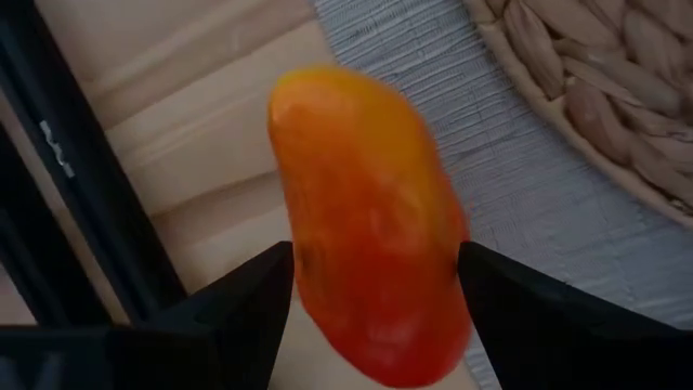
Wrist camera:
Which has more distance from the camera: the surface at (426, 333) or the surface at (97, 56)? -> The surface at (97, 56).
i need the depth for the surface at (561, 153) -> About 5.3 inches.
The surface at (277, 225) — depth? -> About 6.6 inches.
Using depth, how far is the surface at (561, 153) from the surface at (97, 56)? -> About 8.3 inches.
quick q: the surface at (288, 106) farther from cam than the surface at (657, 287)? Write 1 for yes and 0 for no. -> 0
